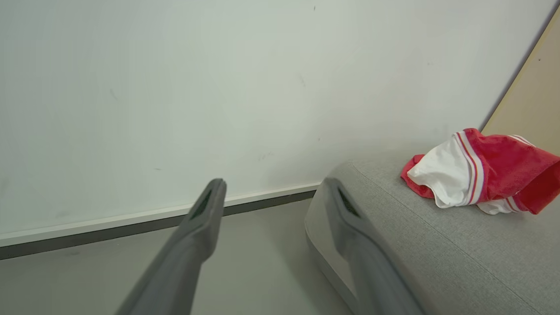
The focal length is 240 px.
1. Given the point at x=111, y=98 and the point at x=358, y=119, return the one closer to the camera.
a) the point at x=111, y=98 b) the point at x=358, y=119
a)
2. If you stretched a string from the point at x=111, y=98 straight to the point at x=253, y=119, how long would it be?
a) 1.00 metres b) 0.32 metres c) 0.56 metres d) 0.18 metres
b)
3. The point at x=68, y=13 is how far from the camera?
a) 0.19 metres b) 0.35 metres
b)
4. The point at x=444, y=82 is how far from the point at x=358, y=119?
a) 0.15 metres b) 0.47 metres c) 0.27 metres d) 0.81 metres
b)
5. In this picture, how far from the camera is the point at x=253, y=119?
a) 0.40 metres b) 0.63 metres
b)
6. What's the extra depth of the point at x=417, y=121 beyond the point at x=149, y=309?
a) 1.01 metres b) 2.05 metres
a)
